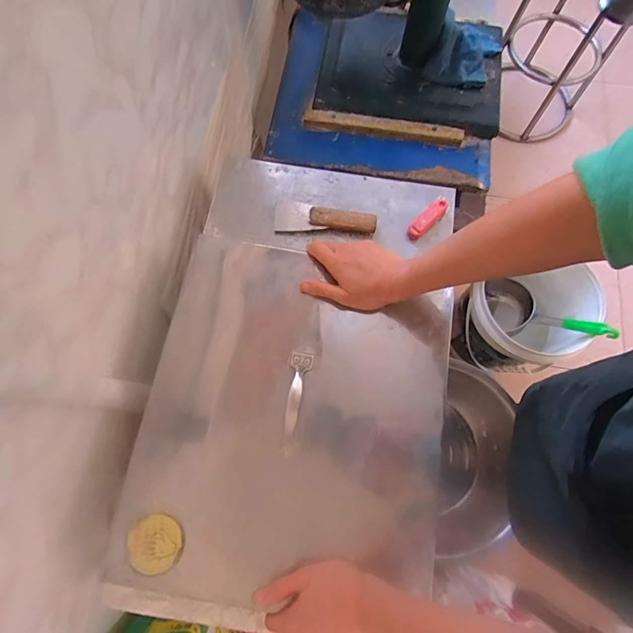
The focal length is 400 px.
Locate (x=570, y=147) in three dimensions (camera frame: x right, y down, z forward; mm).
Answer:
(933, -621, 1466)

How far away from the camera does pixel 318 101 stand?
0.856m

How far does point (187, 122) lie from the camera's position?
56.2 cm

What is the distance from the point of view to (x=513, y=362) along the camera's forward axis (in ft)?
3.536

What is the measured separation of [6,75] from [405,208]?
0.473 meters

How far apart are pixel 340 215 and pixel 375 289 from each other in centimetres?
15.2

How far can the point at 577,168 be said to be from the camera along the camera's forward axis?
268 mm

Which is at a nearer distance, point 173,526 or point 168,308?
point 173,526

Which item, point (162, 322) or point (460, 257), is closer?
point (460, 257)

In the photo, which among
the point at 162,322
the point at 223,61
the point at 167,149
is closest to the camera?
the point at 167,149

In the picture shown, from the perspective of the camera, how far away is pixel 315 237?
1.846ft

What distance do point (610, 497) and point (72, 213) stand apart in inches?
23.34

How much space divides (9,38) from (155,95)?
0.208 metres

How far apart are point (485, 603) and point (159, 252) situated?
91.2 centimetres

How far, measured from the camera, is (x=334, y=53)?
0.868m

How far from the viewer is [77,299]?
0.368 meters

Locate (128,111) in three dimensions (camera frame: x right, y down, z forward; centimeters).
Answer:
(-19.4, -21.1, 41.1)

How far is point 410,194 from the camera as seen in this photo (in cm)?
58.9

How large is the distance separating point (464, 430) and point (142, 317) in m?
0.898

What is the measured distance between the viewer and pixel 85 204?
36.2cm

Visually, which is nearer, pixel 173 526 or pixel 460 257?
pixel 460 257

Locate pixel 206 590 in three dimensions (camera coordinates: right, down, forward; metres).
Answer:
(-0.107, 0.268, 0.390)

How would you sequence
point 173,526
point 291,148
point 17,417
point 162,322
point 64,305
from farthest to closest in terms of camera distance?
point 291,148 > point 162,322 > point 173,526 > point 64,305 > point 17,417
